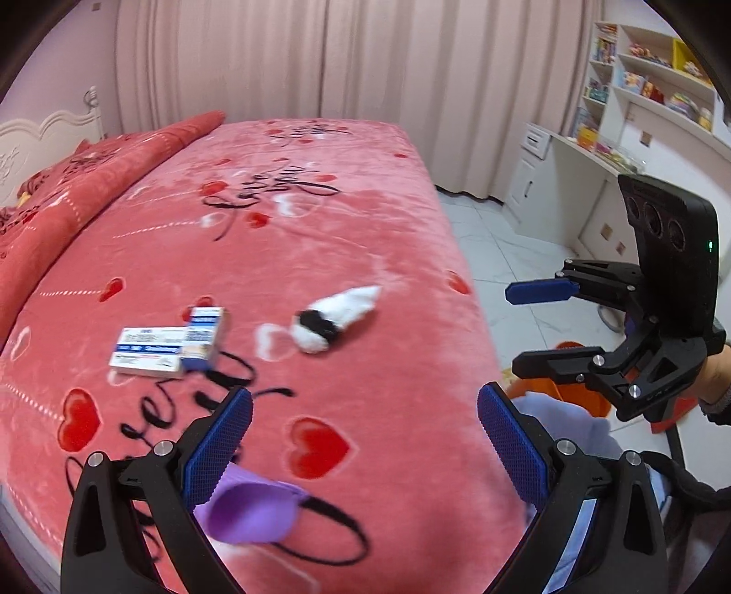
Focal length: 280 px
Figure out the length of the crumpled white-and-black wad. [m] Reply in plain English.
close to 0.091 m
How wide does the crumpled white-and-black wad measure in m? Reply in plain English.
About 0.039 m across.
